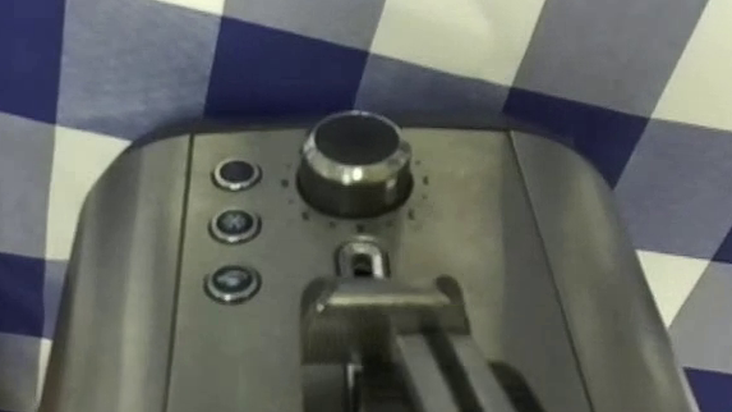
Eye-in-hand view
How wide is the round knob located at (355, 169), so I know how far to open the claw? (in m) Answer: ~0.025 meters
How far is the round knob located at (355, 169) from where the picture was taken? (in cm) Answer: ~20.1 centimeters
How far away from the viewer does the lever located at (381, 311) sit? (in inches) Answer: ~6.7 inches
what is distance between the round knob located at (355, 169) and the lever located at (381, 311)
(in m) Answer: ~0.044 meters
